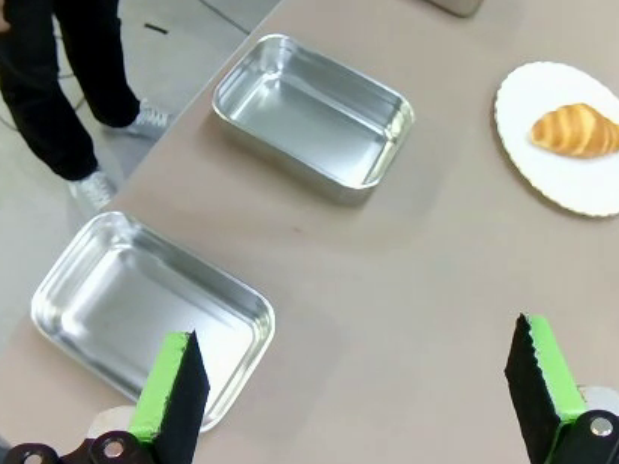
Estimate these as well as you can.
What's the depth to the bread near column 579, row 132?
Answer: 58.1 centimetres.
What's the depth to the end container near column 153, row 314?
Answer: 47.7 centimetres.
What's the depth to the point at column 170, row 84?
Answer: 165.9 centimetres.
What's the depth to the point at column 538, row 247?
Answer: 56.1 centimetres.
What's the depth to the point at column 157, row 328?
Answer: 47.3 centimetres.
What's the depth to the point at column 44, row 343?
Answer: 45.2 centimetres.
